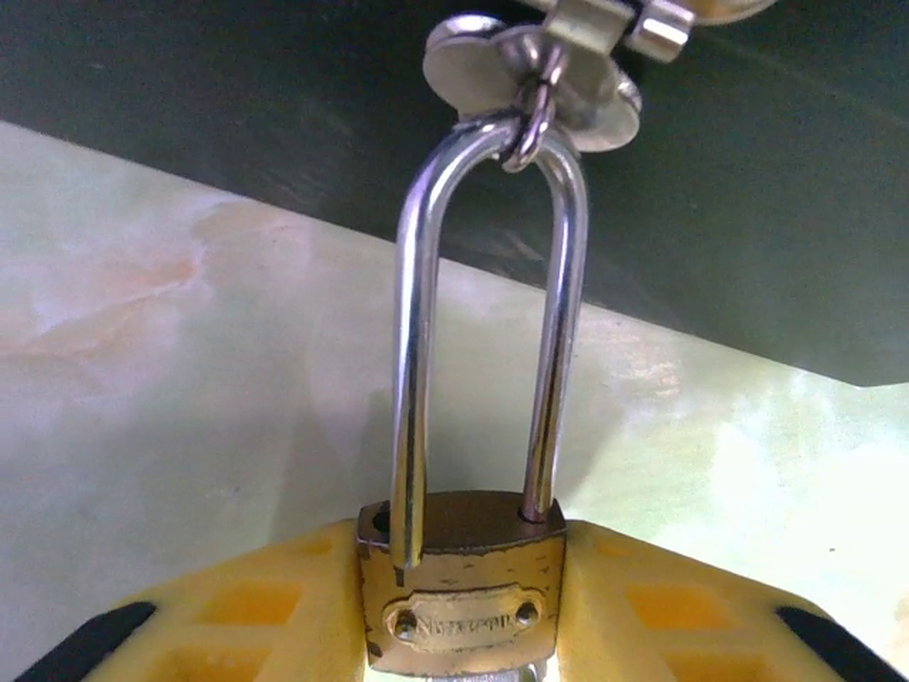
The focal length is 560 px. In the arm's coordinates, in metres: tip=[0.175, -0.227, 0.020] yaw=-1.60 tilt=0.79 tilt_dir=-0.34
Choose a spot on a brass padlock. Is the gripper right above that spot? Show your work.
Brass padlock: pixel (462, 581)
Spot straight below the gripper: (460, 515)
Gap right in the image: about -0.005 m
Gap up in the image: about -0.007 m
Image right, in the arm's axes = (cos(yaw), sin(yaw)) = (cos(-1.60), sin(-1.60)) = (-0.029, -1.000)
Image up, in the arm's axes = (-sin(yaw), cos(yaw)) = (1.000, -0.029)
Move = gap right * image right + gap up * image up = -0.005 * (-0.029, -1.000) + (-0.007) * (1.000, -0.029) = (-0.007, 0.005) m
New position = tip + move = (0.175, -0.227) + (-0.007, 0.005) = (0.168, -0.222) m
Length of the move = sqrt((-0.007)^2 + 0.005^2) = 0.009 m
Lined up (within 0.02 m)? 0.009 < 0.02, so yes
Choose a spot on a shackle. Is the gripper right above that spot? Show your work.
Shackle: pixel (477, 141)
Spot straight below the gripper: (460, 515)
Gap right in the image: about -0.013 m, ignoring height (the point only appears right of the landing spot because of the viewpoint)
Gap up in the image: about 0.040 m
Image right, in the arm's axes = (cos(yaw), sin(yaw)) = (cos(-1.60), sin(-1.60)) = (-0.029, -1.000)
Image up, in the arm's axes = (-sin(yaw), cos(yaw)) = (1.000, -0.029)
Move = gap right * image right + gap up * image up = -0.013 * (-0.029, -1.000) + 0.040 * (1.000, -0.029) = (0.040, 0.012) m
New position = tip + move = (0.175, -0.227) + (0.040, 0.012) = (0.215, -0.215) m
Length of the move = sqrt(0.040^2 + 0.012^2) = 0.042 m
Lined up (within 0.02 m)? 0.042 >= 0.02, so no
